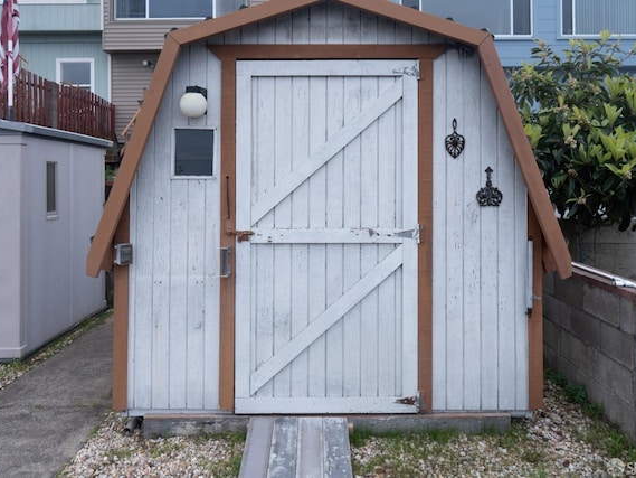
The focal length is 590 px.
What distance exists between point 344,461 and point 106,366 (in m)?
3.07

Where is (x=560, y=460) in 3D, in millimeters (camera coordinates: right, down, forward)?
(1491, 1360, 3596)

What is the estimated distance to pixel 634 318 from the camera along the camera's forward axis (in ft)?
12.0

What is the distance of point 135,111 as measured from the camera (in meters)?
12.3

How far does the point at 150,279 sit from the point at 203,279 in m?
0.36

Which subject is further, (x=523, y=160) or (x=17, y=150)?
(x=17, y=150)

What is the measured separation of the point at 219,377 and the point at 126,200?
51.7 inches

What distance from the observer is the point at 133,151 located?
368 centimetres

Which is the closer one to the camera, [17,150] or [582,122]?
[582,122]

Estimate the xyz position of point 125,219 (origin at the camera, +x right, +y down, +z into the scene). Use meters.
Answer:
(-1.27, -0.13, 3.89)

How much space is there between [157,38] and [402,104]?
357 inches

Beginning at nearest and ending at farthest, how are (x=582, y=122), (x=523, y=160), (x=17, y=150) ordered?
1. (x=523, y=160)
2. (x=582, y=122)
3. (x=17, y=150)

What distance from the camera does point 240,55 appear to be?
3.91 m

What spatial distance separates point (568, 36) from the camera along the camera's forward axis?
11.1 m

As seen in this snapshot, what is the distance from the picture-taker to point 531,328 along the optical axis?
391 centimetres

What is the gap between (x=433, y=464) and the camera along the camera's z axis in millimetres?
3553

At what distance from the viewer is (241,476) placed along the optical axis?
323 centimetres

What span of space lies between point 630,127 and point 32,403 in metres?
5.55

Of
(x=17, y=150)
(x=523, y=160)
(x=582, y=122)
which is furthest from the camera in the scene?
(x=17, y=150)

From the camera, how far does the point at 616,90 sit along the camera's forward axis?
5222mm

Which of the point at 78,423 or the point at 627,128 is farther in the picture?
the point at 627,128

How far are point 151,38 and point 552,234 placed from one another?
10.1 metres

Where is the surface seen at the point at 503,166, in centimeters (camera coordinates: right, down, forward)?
(124, -49, 392)
